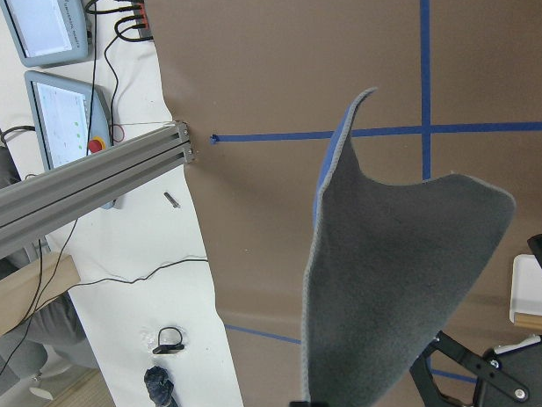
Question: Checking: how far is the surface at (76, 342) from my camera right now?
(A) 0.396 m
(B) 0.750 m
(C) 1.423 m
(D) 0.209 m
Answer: (C) 1.423 m

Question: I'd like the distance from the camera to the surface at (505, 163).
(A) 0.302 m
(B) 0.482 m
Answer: (B) 0.482 m

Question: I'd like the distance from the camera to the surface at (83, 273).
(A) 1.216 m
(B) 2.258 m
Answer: (A) 1.216 m

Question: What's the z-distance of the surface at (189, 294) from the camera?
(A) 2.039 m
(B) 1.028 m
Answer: (B) 1.028 m

